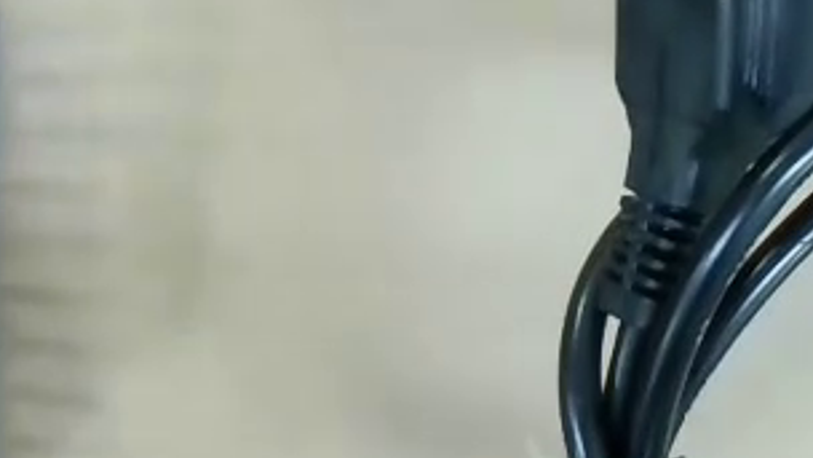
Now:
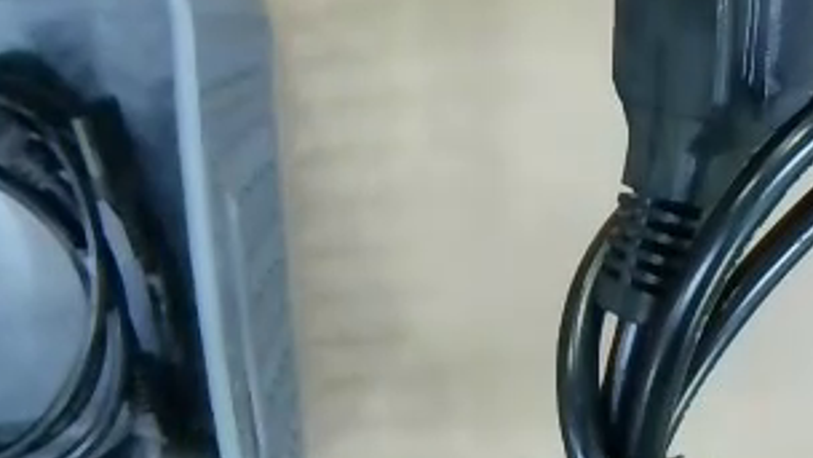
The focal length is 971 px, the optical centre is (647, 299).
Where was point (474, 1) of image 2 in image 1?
[207, 36]
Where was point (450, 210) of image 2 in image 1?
[154, 271]
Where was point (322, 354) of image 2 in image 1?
[15, 406]
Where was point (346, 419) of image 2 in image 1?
out of view
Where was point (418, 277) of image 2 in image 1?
[115, 340]
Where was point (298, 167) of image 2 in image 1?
[9, 195]
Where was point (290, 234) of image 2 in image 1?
out of view
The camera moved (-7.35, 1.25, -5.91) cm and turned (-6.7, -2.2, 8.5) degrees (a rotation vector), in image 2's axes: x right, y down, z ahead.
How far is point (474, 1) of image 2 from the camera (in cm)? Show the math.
Same point in image 1: (207, 36)
Lens distortion: too large to triangulate
Depth ≈ 31.3 cm
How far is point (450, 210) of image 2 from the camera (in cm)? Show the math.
Same point in image 1: (154, 271)
Lens distortion: too large to triangulate
Depth ≈ 33.4 cm
